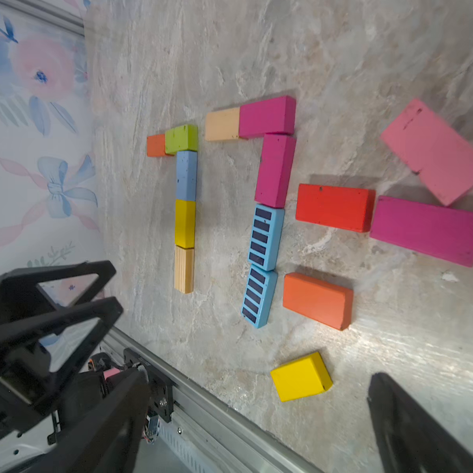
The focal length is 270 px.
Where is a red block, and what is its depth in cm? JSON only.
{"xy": [339, 207], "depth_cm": 20.5}
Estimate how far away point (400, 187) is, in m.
0.189
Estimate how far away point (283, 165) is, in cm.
24.3
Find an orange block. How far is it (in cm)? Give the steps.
Location: (323, 301)
Edges: (283, 290), (351, 311)
Size in the image = √((351 - 283)² + (311 - 290)²) = 71 px
Actual size ≈ 6.3 cm
Distance = focal length × actual size / size in the image = 270 × 6.3 / 71 = 24.0 cm
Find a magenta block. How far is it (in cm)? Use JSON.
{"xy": [441, 232], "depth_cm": 16.0}
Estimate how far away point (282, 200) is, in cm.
25.4
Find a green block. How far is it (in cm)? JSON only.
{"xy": [181, 138], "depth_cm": 35.2}
